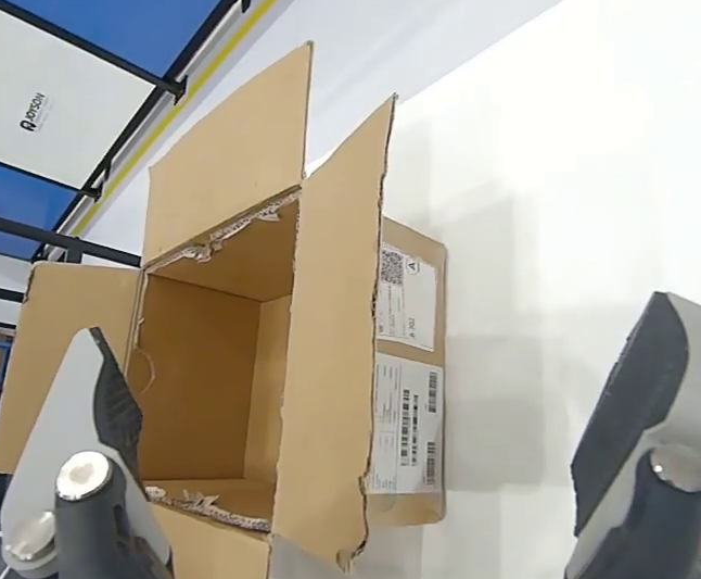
Operator: quick q: pixel (396, 26) farther from cam than the box at (252, 343)? Answer yes or no.
Robot: Yes
Operator: Who's closer to the camera, pixel (447, 299) or pixel (638, 170)? Tell me briefly.
Robot: pixel (638, 170)
Operator: Is it the case that pixel (409, 304) lies farther from the camera than pixel (86, 348)? Answer yes or no.
Robot: Yes
Operator: What is the distance between pixel (86, 348) and the box at (252, 343), measured point to point? In m, please. Tell me briefly.
Robot: Around 0.522 metres.
